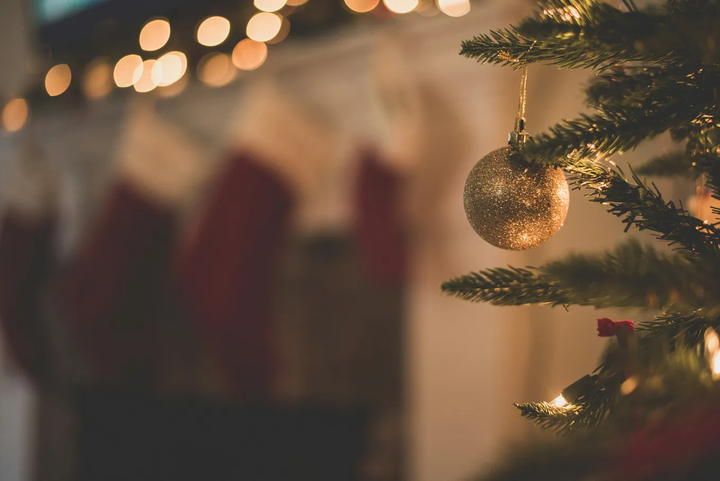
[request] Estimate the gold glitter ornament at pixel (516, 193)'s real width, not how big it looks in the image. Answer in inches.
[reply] approx. 3 inches
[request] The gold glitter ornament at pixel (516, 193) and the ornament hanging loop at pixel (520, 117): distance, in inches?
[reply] approx. 2 inches
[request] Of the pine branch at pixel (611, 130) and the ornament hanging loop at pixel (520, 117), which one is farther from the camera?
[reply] the ornament hanging loop
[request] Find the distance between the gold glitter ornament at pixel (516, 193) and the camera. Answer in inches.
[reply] approx. 16 inches
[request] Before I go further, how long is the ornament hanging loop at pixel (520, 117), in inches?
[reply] approx. 2 inches
